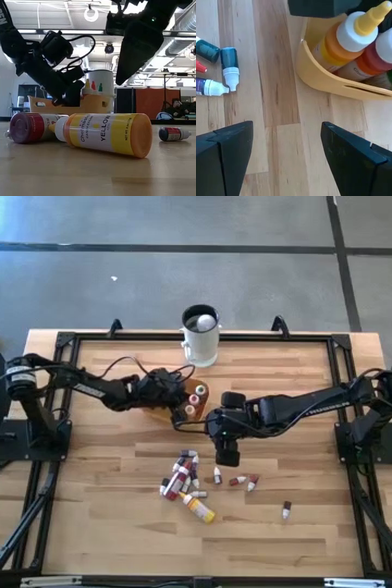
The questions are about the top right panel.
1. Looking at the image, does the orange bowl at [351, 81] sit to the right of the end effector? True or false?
True.
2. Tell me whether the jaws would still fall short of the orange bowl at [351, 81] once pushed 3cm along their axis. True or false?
True.
